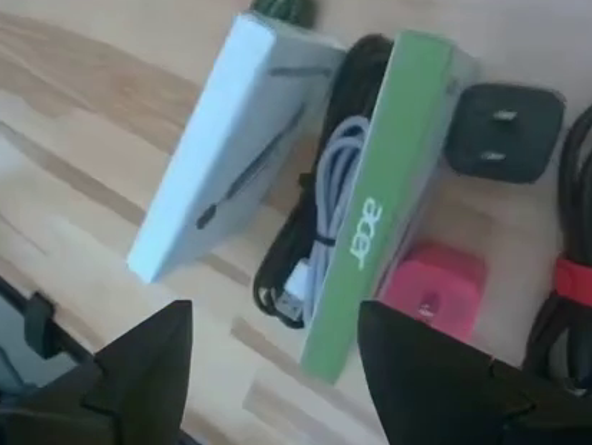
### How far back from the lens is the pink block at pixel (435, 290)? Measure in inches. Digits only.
7.5

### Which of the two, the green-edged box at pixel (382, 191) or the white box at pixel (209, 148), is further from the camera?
white box

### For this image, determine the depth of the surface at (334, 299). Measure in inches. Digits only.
6.2

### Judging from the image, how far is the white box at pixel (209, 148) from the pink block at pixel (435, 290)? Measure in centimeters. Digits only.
10.3

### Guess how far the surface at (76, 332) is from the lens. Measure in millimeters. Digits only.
361

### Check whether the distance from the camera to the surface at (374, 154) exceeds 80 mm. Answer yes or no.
Yes.

